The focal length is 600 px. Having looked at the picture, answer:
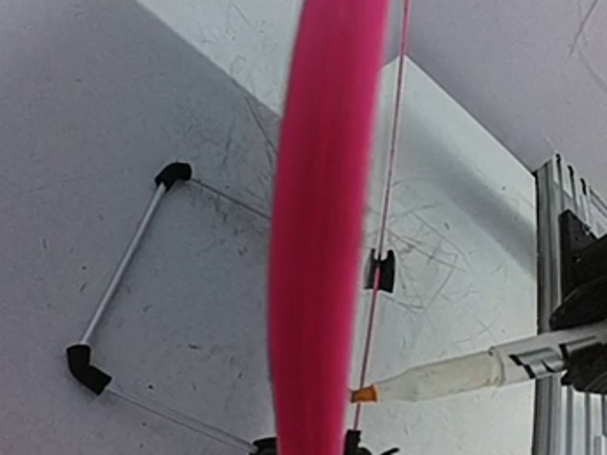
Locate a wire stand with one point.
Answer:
(119, 279)

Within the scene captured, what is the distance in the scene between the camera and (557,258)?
1.989 feet

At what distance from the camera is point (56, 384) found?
254 millimetres

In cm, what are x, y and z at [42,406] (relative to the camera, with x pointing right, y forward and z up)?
(-11.7, 24.5, -8.3)

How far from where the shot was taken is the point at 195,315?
12.66 inches

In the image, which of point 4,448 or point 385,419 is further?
point 385,419

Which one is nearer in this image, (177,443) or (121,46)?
(177,443)

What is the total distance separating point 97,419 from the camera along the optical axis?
0.846 ft

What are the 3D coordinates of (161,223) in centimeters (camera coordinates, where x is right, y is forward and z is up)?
(-8.2, 34.1, 0.2)

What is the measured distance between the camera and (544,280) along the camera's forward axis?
0.587 m

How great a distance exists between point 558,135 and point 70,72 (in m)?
0.597

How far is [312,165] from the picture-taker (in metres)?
0.045

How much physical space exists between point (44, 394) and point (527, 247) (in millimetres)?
504

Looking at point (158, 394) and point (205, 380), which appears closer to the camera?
point (158, 394)

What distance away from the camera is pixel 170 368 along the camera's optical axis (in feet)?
0.970

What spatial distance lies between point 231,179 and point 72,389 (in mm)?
183

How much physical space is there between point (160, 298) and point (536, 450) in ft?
1.073

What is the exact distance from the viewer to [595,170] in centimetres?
72.2
